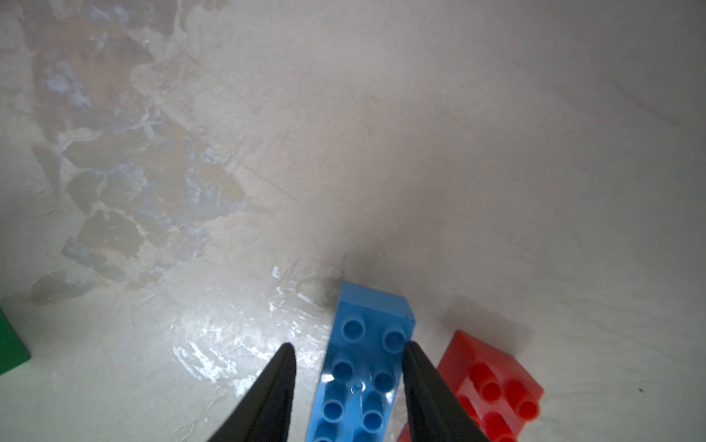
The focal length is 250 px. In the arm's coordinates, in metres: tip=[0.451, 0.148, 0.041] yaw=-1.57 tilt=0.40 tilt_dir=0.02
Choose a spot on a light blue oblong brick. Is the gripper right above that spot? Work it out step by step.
Light blue oblong brick: pixel (359, 382)
Going straight down, the gripper lands at: (350, 360)
Gap right in the image ≈ 0.003 m
Gap up in the image ≈ -0.007 m
Image right, in the arm's axes = (cos(yaw), sin(yaw)) = (cos(-1.57), sin(-1.57)) = (0.001, -1.000)
Image up, in the arm's axes = (-sin(yaw), cos(yaw)) = (1.000, 0.001)
Move = gap right × image right + gap up × image up = 0.003 × (0.001, -1.000) + (-0.007) × (1.000, 0.001) = (-0.007, -0.003) m
Goal = tip + move = (0.451, 0.148) + (-0.007, -0.003) = (0.444, 0.145) m
Distance to move = √((-0.007)² + (-0.003)²) = 0.008 m
Lined up (within 0.02 m)? 0.008 < 0.02, so yes
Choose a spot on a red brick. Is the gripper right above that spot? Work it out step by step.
Red brick: pixel (493, 382)
Going straight down, the gripper lands at: (350, 360)
Gap right in the image ≈ 0.056 m
Gap up in the image ≈ -0.008 m
Image right, in the arm's axes = (cos(yaw), sin(yaw)) = (cos(-1.57), sin(-1.57)) = (0.001, -1.000)
Image up, in the arm's axes = (-sin(yaw), cos(yaw)) = (1.000, 0.001)
Move = gap right × image right + gap up × image up = 0.056 × (0.001, -1.000) + (-0.008) × (1.000, 0.001) = (-0.008, -0.056) m
Goal = tip + move = (0.451, 0.148) + (-0.008, -0.056) = (0.443, 0.092) m
Distance to move = √((-0.008)² + (-0.056)²) = 0.057 m
Lined up (within 0.02 m)? 0.057 ≥ 0.02, so no
